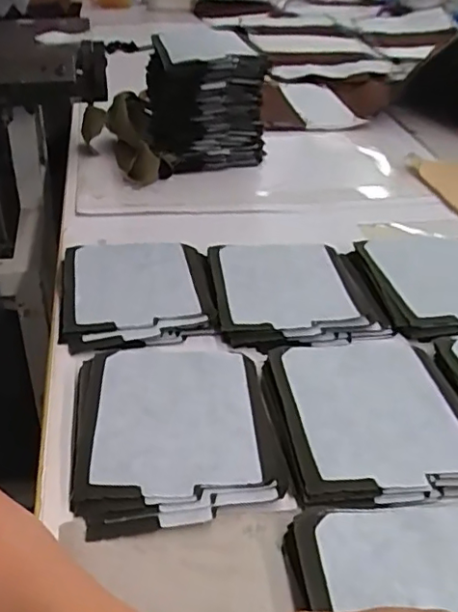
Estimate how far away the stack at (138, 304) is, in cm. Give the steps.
Endpoints: (61, 304), (212, 288)
Actual size: about 13.9 cm
Size in pixels = sqrt((212 - 61)^2 + (304 - 288)^2) = 152 px
Focal length: about 580 px
Distance from the camera = focal length * actual size / size in pixels = 580 * 13.9 / 152 = 53.0 cm
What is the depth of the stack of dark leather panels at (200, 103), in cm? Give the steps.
Endpoints: (207, 37), (207, 170)
Actual size: about 16.7 cm
Size in pixels = 170 - 37 = 133 px
Distance from the camera = focal length * actual size / size in pixels = 580 * 16.7 / 133 = 72.8 cm
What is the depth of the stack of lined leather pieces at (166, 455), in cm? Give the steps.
Endpoints: (72, 465), (287, 465)
Actual size: about 15.1 cm
Size in pixels = 287 - 72 = 215 px
Distance from the camera = focal length * actual size / size in pixels = 580 * 15.1 / 215 = 40.7 cm
